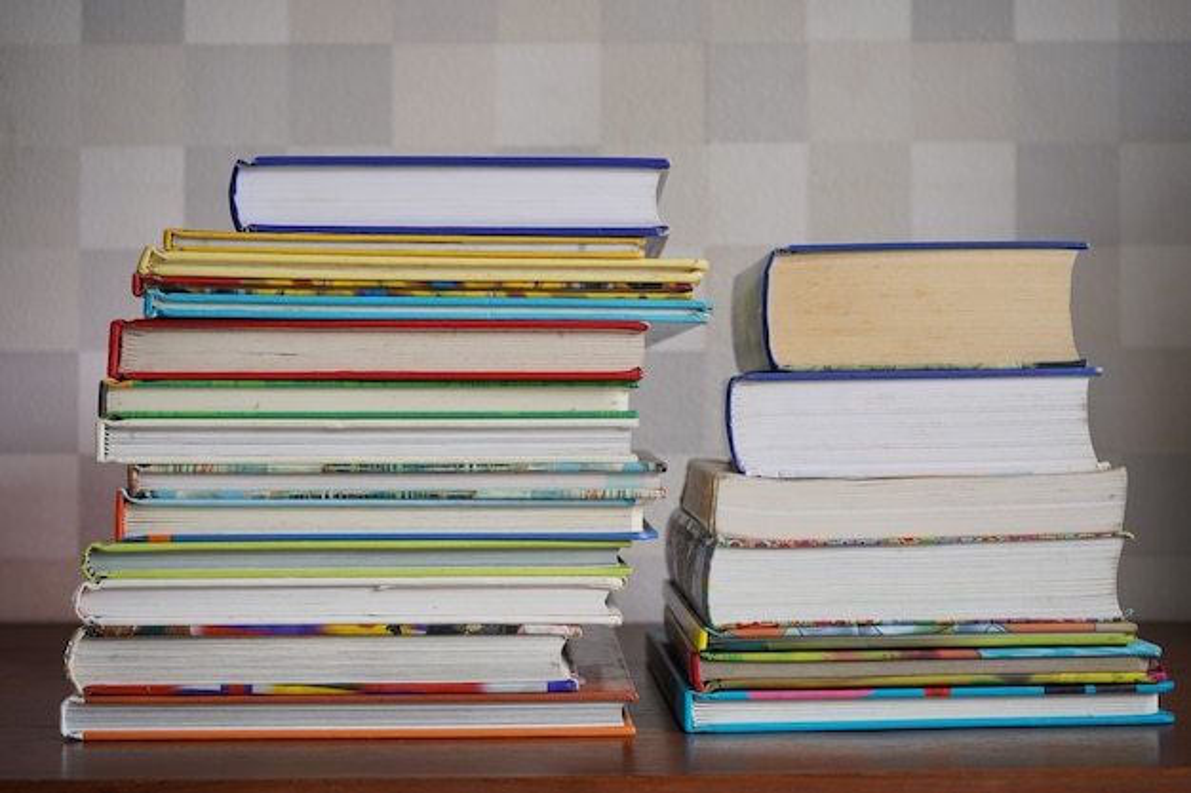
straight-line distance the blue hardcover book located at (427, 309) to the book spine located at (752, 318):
128 millimetres
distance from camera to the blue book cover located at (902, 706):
684 millimetres
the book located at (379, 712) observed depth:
672 millimetres
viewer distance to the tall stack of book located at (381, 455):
670 millimetres
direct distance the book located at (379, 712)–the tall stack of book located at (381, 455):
94 millimetres
